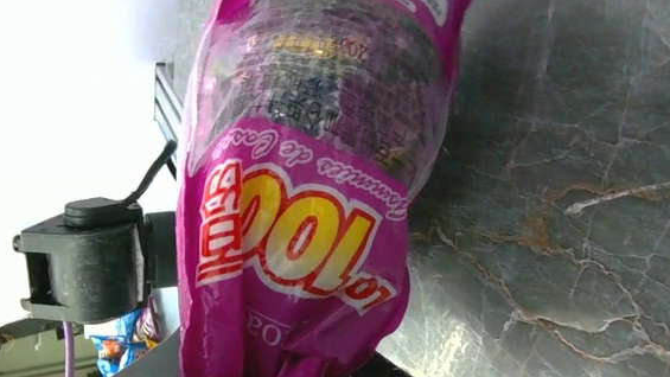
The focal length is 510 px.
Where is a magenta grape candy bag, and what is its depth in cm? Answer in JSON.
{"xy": [325, 70], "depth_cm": 9.9}
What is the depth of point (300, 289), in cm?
8.8
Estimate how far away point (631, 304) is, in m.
0.133
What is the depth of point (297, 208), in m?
0.089
